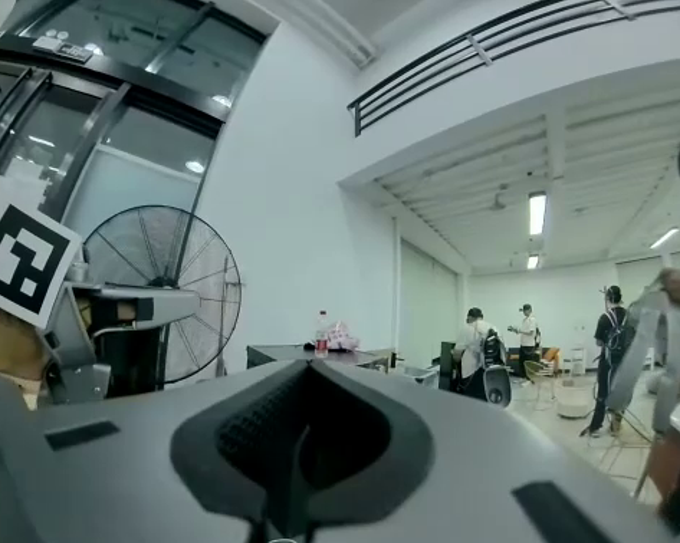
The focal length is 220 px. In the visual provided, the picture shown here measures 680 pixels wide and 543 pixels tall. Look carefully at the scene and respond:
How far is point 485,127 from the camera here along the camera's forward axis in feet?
4.162

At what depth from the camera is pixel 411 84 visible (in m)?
1.838

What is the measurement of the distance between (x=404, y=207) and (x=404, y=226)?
28.0 cm

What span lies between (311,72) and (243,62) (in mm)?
824

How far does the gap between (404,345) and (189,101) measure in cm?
395.7

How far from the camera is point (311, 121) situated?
6.374 feet

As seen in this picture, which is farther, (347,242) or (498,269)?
(498,269)

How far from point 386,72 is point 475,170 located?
186.0cm

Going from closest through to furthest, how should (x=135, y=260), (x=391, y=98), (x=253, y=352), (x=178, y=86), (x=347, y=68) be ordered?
1. (x=135, y=260)
2. (x=253, y=352)
3. (x=178, y=86)
4. (x=391, y=98)
5. (x=347, y=68)

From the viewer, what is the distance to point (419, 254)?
390.7cm

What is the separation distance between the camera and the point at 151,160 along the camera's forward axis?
1.176m

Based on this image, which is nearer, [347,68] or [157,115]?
[157,115]

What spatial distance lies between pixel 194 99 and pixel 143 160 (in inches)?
27.86

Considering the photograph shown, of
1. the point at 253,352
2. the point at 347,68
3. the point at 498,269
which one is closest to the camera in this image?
the point at 253,352

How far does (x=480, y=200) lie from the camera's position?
2.661 m

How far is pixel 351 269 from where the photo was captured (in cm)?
217.4

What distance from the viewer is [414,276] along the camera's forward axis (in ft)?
12.096

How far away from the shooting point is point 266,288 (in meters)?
1.478

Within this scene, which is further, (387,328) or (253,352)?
(387,328)

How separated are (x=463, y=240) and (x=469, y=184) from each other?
203.7cm

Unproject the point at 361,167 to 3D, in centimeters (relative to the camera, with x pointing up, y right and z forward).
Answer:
(97.8, 21.9, 191.5)

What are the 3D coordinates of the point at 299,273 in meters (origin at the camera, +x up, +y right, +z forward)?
(-0.019, -0.320, 1.705)

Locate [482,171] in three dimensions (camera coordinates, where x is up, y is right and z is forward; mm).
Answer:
(1085, 1624, 2101)
